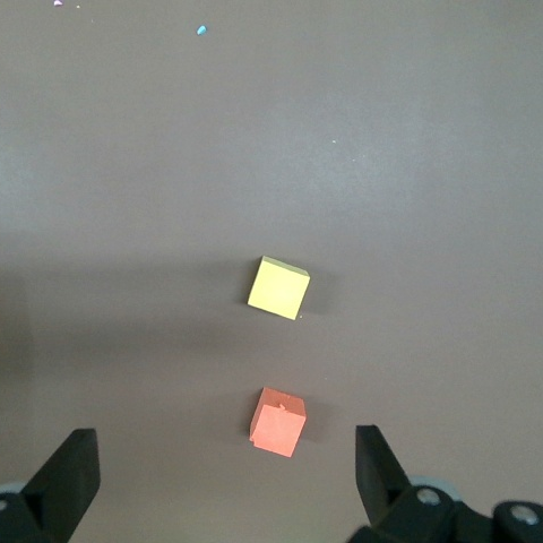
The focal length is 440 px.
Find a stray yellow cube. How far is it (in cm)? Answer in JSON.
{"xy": [281, 283], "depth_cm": 54.3}
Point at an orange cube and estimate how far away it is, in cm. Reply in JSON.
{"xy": [278, 421], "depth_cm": 57.1}
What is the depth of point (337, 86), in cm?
56.0
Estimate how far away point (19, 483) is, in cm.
66.3
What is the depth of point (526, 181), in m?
0.572
